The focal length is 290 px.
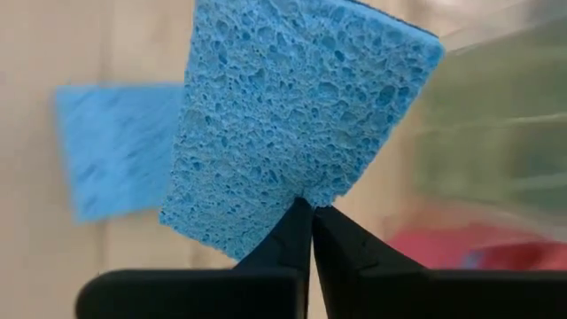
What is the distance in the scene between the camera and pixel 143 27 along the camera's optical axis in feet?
0.512

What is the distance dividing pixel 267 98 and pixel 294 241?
0.046 meters

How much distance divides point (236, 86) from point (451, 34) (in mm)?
255

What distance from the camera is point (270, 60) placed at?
0.088 metres

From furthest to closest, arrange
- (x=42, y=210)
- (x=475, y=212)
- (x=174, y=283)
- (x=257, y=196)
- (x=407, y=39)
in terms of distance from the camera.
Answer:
(x=475, y=212), (x=42, y=210), (x=257, y=196), (x=407, y=39), (x=174, y=283)

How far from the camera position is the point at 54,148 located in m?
0.151

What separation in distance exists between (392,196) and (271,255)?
224 mm

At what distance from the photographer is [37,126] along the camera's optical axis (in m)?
0.146

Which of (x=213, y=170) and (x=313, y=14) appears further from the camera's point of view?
(x=213, y=170)

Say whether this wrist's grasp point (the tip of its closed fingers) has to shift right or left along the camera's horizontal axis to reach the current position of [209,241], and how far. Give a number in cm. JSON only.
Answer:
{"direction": "left", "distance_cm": 4.2}

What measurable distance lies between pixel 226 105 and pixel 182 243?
11.6cm

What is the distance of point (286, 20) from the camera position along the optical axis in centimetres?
8.1

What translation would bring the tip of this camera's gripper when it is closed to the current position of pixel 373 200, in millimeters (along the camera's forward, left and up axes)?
(151, -72, -18)

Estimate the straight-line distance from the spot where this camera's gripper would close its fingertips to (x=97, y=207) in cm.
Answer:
12.0

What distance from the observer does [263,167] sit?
0.339ft

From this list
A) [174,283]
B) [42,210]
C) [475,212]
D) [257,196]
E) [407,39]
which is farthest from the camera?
[475,212]

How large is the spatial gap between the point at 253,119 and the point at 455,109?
21.2cm

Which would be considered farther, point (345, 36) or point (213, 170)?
point (213, 170)

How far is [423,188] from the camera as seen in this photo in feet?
0.837

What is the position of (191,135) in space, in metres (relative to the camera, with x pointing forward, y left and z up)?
(0.106, 0.033, 0.009)

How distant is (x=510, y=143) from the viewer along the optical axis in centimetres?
20.2

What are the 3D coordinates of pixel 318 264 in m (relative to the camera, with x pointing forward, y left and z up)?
(0.093, -0.012, -0.034)

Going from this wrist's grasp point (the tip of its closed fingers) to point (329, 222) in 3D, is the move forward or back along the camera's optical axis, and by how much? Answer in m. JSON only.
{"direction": "back", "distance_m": 0.025}

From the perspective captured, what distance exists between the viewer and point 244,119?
0.098 metres

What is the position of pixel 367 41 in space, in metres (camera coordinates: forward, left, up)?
(0.078, -0.023, 0.032)

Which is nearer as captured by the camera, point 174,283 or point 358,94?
point 174,283
